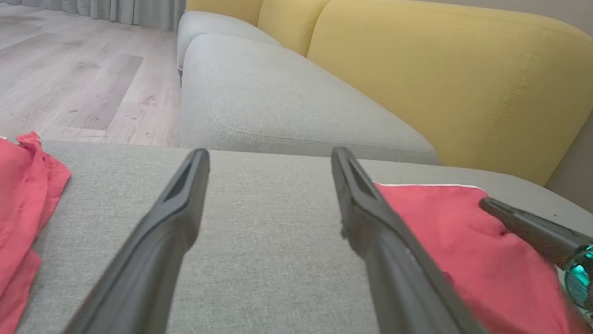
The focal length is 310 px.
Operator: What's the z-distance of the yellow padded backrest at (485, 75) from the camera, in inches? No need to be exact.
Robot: It's 28 in away.
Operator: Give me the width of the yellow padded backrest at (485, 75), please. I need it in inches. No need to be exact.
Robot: 16 in
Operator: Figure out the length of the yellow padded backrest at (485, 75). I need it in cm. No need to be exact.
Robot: Probably 111 cm.
